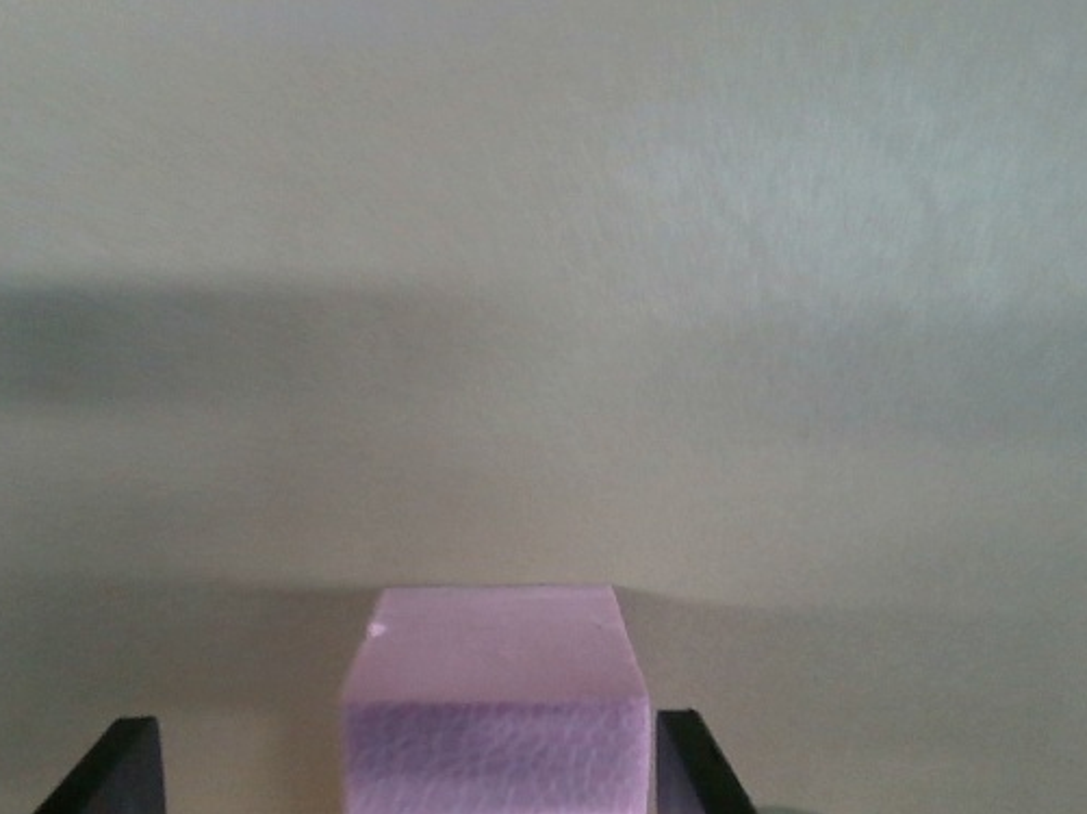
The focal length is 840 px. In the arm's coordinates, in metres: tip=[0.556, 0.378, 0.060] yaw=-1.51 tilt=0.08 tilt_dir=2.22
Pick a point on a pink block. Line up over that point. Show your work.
Pink block: pixel (493, 702)
Going straight down, the gripper lands at: (412, 723)
Gap right in the picture ~ 0.016 m
Gap up in the picture ~ 0.009 m
Picture right, in the arm's axes = (cos(yaw), sin(yaw)) = (cos(-1.51), sin(-1.51)) = (0.061, -0.998)
Picture up, in the arm's axes = (-sin(yaw), cos(yaw)) = (0.998, 0.061)
Move = gap right * picture right + gap up * picture up = 0.016 * (0.061, -0.998) + 0.009 * (0.998, 0.061) = (0.010, -0.015) m
Target = tip + move = (0.556, 0.378) + (0.010, -0.015) = (0.566, 0.363) m
Distance to move = sqrt(0.010**2 + (-0.015)**2) = 0.018 m
Lined up before the move (within 0.02 m)? 0.018 < 0.02, so yes
